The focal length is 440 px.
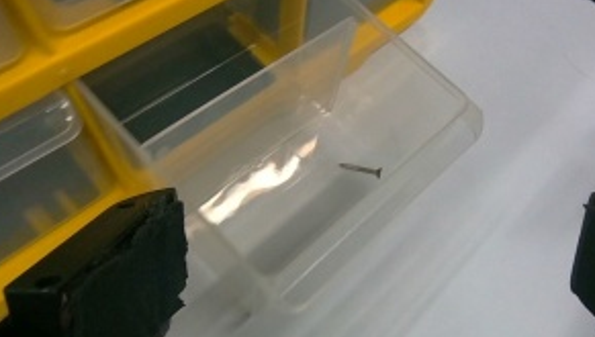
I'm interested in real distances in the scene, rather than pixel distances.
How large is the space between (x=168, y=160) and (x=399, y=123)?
117 mm

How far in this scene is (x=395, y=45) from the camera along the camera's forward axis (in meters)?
0.199

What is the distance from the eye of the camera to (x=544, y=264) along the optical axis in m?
0.259

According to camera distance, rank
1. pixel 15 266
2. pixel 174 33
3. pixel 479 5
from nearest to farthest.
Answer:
pixel 174 33
pixel 15 266
pixel 479 5

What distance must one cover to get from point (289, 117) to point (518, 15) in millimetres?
247

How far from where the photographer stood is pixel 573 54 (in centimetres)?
35.1

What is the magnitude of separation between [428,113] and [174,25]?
0.116 metres

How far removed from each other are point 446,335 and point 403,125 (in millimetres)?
118

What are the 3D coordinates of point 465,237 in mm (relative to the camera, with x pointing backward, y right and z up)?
(-263, 104, -43)

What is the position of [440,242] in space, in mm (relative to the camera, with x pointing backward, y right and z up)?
(-261, 87, -45)

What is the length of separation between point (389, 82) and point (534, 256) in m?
0.148

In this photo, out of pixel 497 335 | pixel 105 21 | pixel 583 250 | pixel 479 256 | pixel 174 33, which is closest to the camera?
pixel 583 250

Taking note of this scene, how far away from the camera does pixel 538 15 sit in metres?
0.370

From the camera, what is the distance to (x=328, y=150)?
28.4 cm

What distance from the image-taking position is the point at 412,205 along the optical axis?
0.271 meters

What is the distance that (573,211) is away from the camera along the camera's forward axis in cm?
27.9

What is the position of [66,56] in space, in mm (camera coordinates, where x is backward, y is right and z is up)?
(-155, -76, 37)

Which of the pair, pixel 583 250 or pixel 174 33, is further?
pixel 174 33

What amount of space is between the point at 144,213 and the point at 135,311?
0.018 metres

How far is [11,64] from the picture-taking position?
0.148 metres

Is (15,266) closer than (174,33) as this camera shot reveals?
No

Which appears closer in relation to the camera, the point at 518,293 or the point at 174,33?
the point at 174,33

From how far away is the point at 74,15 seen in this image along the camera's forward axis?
155 mm
